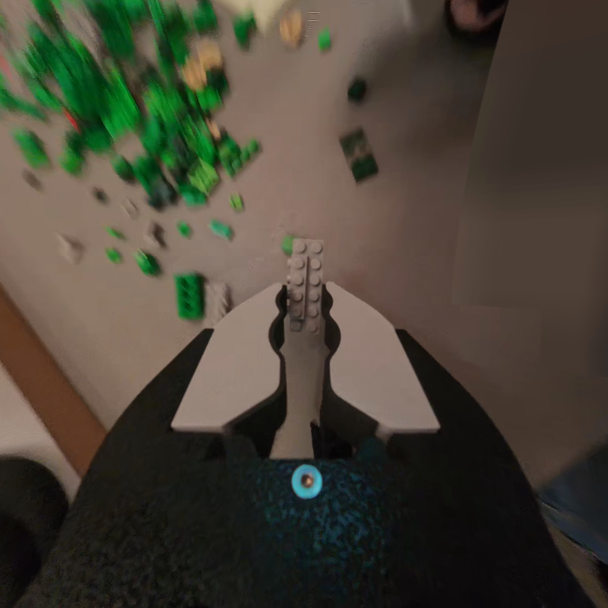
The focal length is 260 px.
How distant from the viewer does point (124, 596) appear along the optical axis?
37mm

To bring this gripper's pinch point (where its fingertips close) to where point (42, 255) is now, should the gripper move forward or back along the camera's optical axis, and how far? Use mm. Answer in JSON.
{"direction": "forward", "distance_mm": 65}

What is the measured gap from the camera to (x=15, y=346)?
0.628ft

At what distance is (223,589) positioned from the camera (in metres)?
0.04

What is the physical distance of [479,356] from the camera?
0.16 m

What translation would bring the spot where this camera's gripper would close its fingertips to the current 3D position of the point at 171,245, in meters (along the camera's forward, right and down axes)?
(0.049, -0.100, -0.036)

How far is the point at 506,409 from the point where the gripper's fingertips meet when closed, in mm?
148

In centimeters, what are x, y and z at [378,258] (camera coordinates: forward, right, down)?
(17.1, 5.0, -3.1)

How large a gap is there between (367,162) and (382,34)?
0.291 feet

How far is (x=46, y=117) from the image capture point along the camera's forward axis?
0.21 metres

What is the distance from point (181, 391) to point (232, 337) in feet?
0.08

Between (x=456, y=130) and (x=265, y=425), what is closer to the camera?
(x=265, y=425)

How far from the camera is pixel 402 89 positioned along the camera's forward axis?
16.9 centimetres

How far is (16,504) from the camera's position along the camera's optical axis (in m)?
0.15

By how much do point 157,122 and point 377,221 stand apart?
0.18 metres

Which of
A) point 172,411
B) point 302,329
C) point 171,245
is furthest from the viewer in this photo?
point 171,245

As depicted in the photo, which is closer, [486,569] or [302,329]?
[486,569]

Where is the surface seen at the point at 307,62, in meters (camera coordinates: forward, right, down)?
(0.179, 0.002, -0.170)

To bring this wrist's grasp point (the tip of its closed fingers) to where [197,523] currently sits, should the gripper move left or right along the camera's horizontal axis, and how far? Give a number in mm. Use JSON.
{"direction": "left", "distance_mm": 19}

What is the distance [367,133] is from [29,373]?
0.966 ft

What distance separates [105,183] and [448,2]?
265 mm

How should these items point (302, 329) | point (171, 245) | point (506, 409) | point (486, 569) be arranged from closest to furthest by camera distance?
point (486, 569), point (302, 329), point (506, 409), point (171, 245)

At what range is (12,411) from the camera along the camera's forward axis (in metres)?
0.17

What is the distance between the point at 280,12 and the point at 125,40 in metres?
0.12

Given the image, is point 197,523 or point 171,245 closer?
point 197,523

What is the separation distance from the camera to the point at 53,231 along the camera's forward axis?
0.21 metres

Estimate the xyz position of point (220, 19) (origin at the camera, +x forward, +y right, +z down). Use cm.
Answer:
(19.0, -6.2, -21.1)
